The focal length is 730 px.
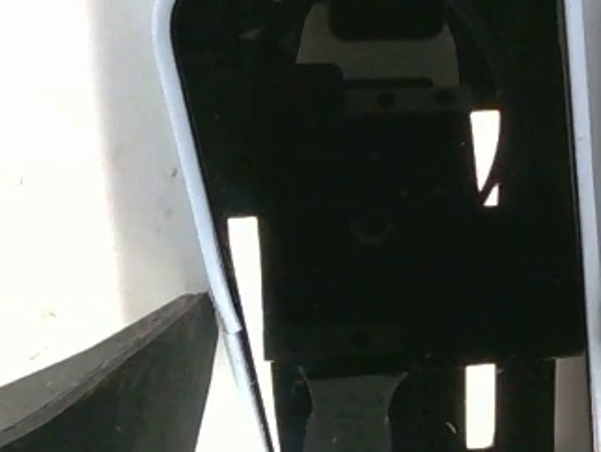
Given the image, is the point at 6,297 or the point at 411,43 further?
the point at 6,297

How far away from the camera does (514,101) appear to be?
0.129 meters

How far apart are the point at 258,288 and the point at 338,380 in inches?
0.99

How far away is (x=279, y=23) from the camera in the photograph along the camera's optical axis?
0.128m

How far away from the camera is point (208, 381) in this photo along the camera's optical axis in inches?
5.86

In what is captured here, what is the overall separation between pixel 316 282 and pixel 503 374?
0.043 m

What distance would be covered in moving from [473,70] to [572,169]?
0.027m

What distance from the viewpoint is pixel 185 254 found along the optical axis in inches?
6.02

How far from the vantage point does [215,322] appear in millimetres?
153

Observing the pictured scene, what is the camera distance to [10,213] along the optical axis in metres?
0.152

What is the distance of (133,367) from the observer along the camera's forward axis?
0.375ft

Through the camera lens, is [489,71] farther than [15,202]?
No

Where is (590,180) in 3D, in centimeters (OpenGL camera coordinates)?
(5.6, 0.9, -13.4)

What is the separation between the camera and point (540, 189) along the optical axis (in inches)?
5.27

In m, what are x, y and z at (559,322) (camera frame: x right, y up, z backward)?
(0.052, -0.020, -0.142)

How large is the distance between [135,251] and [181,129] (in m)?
0.028

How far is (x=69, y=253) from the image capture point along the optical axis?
154mm

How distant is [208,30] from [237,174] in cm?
2.6

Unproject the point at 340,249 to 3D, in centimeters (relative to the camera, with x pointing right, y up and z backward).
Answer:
(0.8, -0.4, -14.0)

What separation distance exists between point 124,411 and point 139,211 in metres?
0.050

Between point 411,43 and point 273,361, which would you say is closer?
point 411,43
